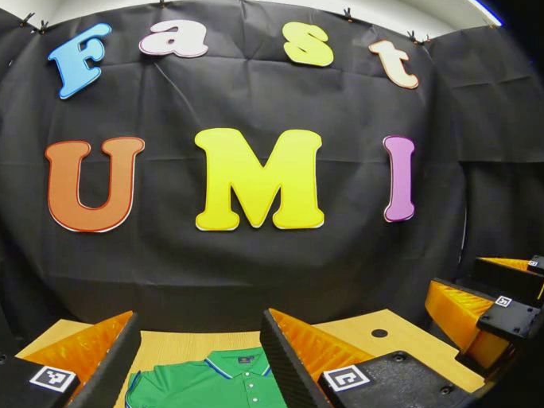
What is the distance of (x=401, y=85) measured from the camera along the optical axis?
29.98 inches

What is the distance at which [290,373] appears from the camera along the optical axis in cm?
8.7

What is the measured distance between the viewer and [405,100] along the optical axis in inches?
30.18

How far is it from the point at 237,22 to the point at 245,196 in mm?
710

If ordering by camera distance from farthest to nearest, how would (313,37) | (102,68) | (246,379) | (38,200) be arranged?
(313,37) → (102,68) → (38,200) → (246,379)

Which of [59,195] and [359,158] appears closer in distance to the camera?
[59,195]

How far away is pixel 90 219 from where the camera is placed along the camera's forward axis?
0.537 meters

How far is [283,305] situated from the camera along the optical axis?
66.4 cm

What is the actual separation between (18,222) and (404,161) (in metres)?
1.194

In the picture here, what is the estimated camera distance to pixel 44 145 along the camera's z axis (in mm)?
511

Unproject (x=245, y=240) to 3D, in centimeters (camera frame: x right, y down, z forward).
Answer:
(-6.6, 10.5, 63.9)

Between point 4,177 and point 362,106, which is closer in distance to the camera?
point 4,177

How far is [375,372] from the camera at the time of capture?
2.63 inches

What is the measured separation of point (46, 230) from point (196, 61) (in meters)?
0.721

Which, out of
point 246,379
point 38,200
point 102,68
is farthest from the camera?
point 102,68

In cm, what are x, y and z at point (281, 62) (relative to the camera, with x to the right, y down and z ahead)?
(6.4, -51.2, 70.7)

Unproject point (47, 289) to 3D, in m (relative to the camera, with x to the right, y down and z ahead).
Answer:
(-0.630, 0.289, 0.480)

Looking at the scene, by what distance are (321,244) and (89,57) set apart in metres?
1.002

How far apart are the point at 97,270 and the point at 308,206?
60.2 centimetres

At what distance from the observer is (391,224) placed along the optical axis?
0.744m

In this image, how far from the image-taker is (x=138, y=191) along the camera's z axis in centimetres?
57.9

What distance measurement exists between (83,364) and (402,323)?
83.9cm

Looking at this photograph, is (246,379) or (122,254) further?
(122,254)
